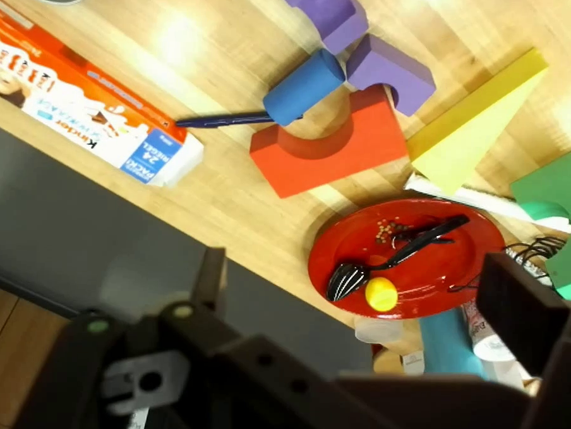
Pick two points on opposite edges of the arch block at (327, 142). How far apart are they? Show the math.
True size ≈ 15.0 cm
Endpoints: (258, 167), (395, 118)
Size in the image = sqrt((395 - 258)^2 + (167 - 118)^2) = 145 px
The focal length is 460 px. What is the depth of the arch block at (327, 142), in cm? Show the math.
Distance = focal length * true size / size in the image = 460 * 15.0 / 145 = 47.6 cm
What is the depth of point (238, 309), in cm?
241.1
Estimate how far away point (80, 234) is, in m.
2.049
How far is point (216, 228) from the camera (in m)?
0.630
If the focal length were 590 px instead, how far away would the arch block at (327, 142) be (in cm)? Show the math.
Distance = focal length * true size / size in the image = 590 * 15.0 / 145 = 61.0 cm
